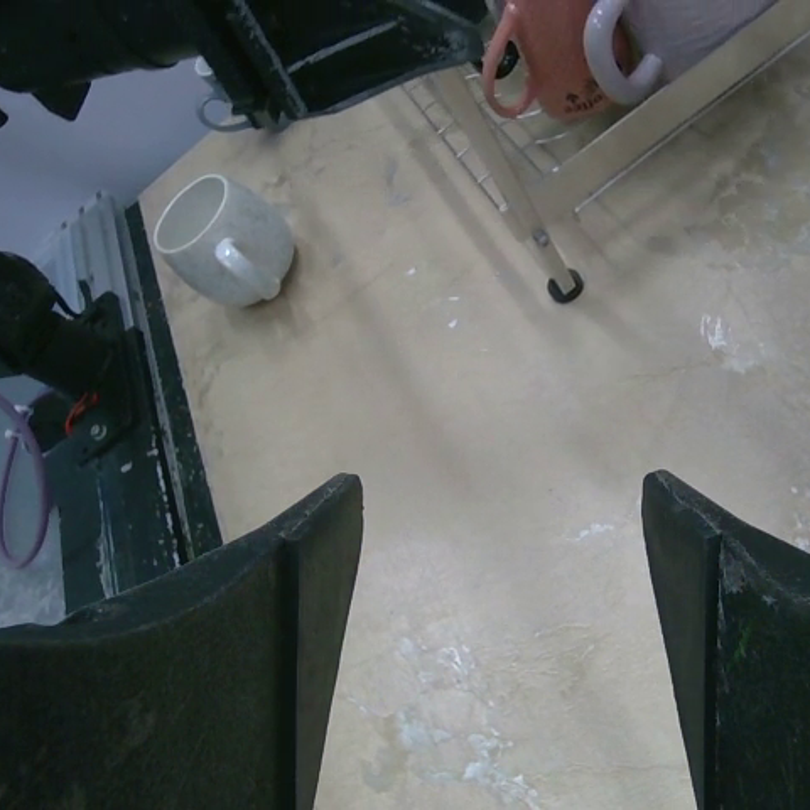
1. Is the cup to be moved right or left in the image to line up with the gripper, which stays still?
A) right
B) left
B
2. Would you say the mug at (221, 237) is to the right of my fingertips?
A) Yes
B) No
B
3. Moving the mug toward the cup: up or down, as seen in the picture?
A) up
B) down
A
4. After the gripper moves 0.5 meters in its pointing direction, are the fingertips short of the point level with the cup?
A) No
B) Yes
A
